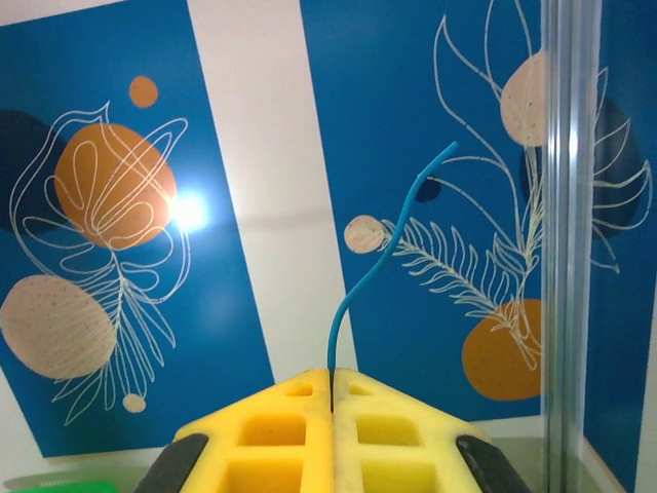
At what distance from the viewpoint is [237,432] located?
2.59 inches

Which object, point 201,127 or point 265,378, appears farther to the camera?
point 265,378

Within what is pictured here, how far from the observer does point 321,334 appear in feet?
1.837

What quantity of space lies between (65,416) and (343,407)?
2.428 feet

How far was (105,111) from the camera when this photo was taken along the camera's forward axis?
48.5 cm

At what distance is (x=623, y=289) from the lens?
41.1cm

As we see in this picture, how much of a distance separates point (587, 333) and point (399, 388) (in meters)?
0.253

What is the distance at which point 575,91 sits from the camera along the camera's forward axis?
16.58 inches

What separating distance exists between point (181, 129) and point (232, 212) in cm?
11.6

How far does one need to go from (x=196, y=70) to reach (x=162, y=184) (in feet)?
0.473

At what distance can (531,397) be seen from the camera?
573 millimetres

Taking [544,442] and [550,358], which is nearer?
[550,358]

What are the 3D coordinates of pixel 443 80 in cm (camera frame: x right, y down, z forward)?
(13.2, -18.6, 45.1)

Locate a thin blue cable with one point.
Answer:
[384, 257]

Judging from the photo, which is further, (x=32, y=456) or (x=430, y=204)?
(x=32, y=456)

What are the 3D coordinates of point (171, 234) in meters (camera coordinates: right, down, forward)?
(-0.203, -0.015, 0.528)

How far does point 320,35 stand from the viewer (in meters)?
0.445

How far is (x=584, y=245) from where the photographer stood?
1.517 feet
